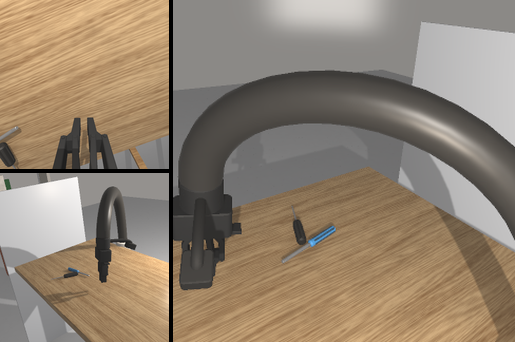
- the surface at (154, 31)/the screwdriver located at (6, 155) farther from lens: the screwdriver located at (6, 155)
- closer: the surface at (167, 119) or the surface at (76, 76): the surface at (76, 76)
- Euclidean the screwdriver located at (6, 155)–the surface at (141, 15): 37.1 cm
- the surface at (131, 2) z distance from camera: 13.1 cm
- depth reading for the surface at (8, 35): 13.1 cm
